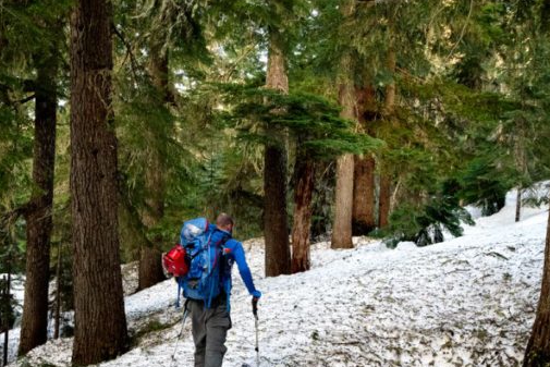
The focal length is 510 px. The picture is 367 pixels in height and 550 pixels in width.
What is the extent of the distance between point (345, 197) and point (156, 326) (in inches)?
269

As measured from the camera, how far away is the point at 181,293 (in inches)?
211

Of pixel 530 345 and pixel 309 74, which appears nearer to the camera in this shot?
pixel 530 345

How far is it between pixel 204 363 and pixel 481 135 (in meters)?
18.5

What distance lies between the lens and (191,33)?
7.35m

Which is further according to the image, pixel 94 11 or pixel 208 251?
pixel 94 11

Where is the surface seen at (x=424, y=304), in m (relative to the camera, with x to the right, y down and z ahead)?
(2.08, 1.72, 7.31)

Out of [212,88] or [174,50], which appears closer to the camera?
[174,50]

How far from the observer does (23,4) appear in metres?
7.86

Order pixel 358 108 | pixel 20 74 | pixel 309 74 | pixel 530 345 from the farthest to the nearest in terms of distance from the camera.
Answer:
pixel 358 108, pixel 309 74, pixel 20 74, pixel 530 345

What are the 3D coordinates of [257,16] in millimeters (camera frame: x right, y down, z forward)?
(-273, -2343, 7405)

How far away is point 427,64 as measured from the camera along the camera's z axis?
1213 centimetres

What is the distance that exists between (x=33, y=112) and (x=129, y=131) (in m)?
6.19

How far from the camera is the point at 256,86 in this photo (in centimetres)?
1053

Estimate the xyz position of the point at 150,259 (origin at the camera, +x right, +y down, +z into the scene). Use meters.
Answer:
(-3.92, 2.40, 15.69)

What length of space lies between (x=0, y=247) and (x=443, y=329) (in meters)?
10.3

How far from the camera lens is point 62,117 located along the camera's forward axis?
13.4m

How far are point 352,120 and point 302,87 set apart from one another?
1842mm

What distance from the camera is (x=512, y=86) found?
9041mm

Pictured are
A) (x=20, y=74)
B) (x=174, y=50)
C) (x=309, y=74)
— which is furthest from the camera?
(x=309, y=74)

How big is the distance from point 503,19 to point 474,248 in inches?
149

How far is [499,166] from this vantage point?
52.4 feet

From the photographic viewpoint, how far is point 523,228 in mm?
10526
